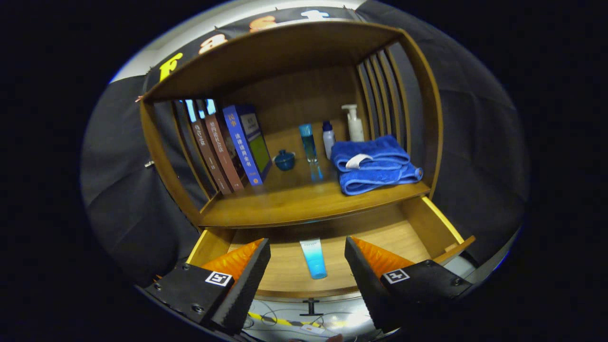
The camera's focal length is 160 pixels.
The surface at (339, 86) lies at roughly 45.1 centimeters from the camera.
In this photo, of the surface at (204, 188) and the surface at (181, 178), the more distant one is the surface at (181, 178).
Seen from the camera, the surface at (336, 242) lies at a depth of 31.8 centimeters.
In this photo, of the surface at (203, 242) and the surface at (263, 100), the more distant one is the surface at (263, 100).
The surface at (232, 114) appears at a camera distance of 34.0 centimeters.
